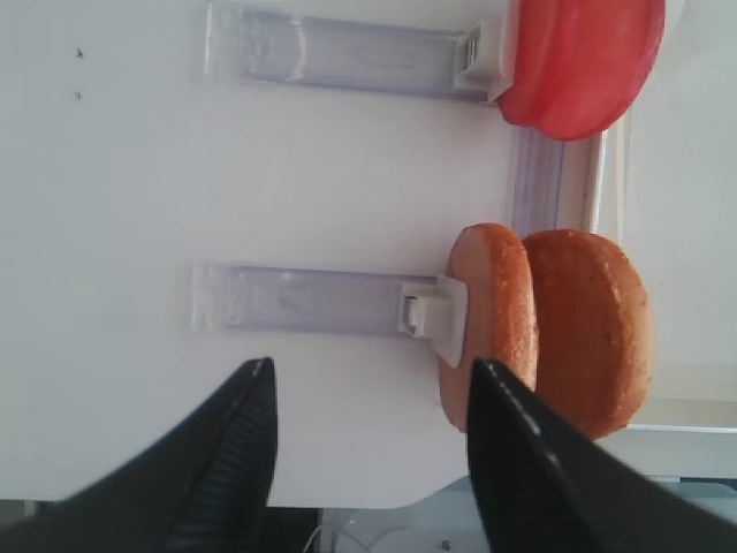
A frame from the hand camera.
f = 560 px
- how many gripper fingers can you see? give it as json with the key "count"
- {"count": 2}
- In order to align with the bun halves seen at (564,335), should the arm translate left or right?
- right
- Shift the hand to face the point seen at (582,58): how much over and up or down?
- 8.8 cm right, then 5.9 cm up
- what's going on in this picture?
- a dark two-fingered gripper is over a white surface with clear plastic strips, white clips, and some rounded red and brown pieces that look like toy food.
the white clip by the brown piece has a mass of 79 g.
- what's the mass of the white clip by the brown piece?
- its mass is 79 g.
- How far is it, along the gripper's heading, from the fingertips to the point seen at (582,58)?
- roughly 14.3 cm
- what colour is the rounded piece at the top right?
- bright red
